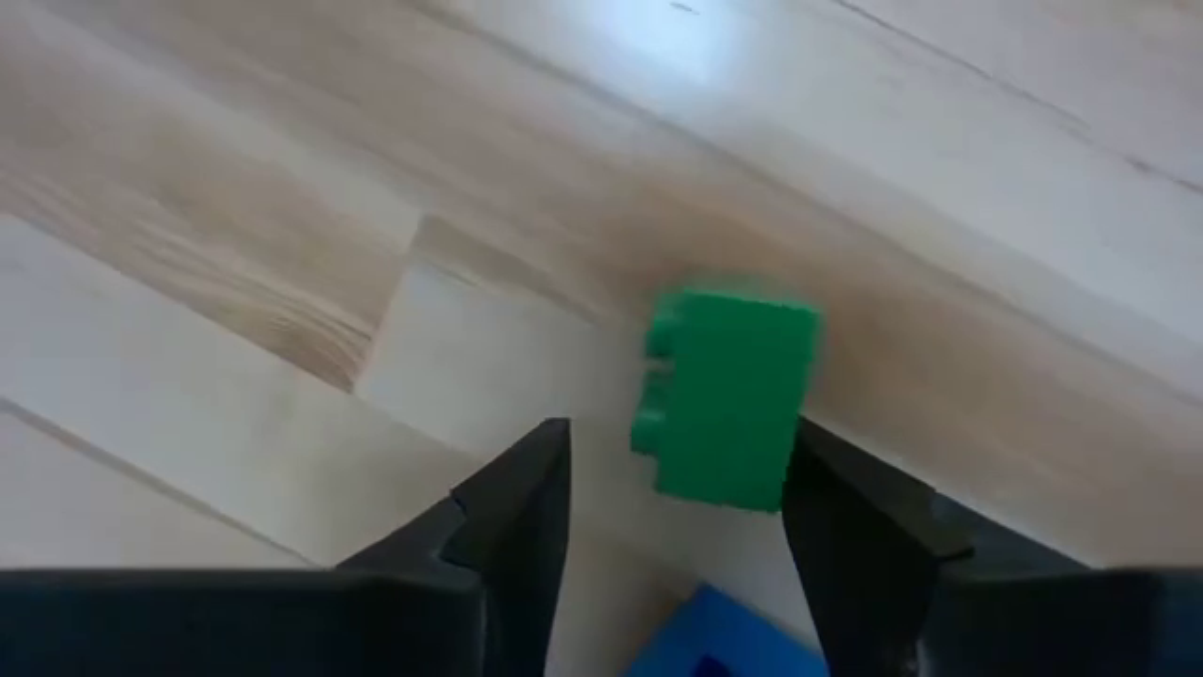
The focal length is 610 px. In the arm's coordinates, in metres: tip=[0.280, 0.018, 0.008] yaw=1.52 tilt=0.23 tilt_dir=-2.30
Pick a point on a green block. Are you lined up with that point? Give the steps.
Green block: at (728, 393)
Going straight down, the gripper lands at: (665, 447)
Offset right in the picture ≈ 0.010 m
Offset up in the picture ≈ 0.017 m
Picture right, in the arm's axes = (cos(yaw), sin(yaw)) = (cos(1.52), sin(1.52)) = (0.051, 0.999)
Picture up, in the arm's axes = (-sin(yaw), cos(yaw)) = (-0.999, 0.051)
Move = offset right × picture right + offset up × picture up = 0.010 × (0.051, 0.999) + 0.017 × (-0.999, 0.051) = (-0.016, 0.011) m
Goal = tip + move = (0.280, 0.018) + (-0.016, 0.011) = (0.264, 0.029) m
Length of the move = √((-0.016)² + 0.011²) = 0.019 m
Lined up (within 0.02 m)? 0.019 < 0.02, so yes
